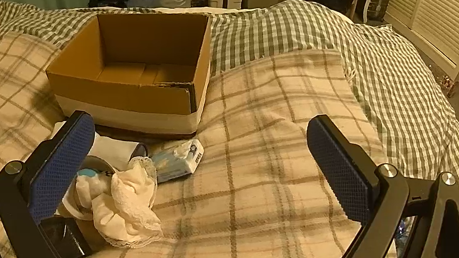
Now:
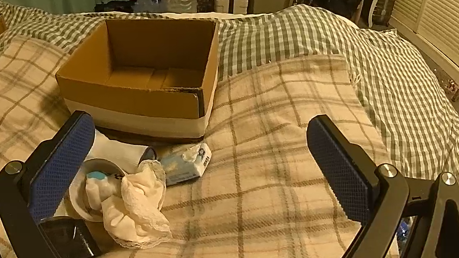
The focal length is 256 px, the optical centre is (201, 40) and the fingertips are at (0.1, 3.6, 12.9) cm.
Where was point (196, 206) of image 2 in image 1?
[187, 204]
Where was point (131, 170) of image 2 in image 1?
[122, 167]
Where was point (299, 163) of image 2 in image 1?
[293, 160]
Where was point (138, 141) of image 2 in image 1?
[130, 138]
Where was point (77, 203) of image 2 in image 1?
[68, 202]
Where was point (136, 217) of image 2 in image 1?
[126, 215]
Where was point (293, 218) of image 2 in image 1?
[288, 217]
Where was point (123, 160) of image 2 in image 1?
[114, 158]
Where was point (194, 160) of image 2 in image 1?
[186, 156]
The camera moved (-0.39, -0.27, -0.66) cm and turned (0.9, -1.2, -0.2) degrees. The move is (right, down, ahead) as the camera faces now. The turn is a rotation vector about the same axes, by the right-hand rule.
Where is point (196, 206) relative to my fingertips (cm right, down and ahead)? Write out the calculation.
Match in image 1: (187, 204)
Lens distortion: too large to triangulate
Depth ≈ 21.9 cm
Right of the camera ≈ -0.6 cm
Down from the camera ≈ 16.8 cm
Offset = (right, down, depth) − fingertips = (-0.6, 16.8, 21.9) − (0.1, 3.6, 12.9) = (-0.7, 13.2, 9.0) cm
Between the fingers? no
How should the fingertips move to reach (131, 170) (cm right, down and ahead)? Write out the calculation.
Match in image 1: (122, 167)
Lens distortion: too large to triangulate
Depth ≈ 26.4 cm
Right of the camera ≈ -8.2 cm
Down from the camera ≈ 15.2 cm
Offset = (right, down, depth) − fingertips = (-8.2, 15.2, 26.4) − (0.1, 3.6, 12.9) = (-8.3, 11.6, 13.5) cm
Between the fingers? no
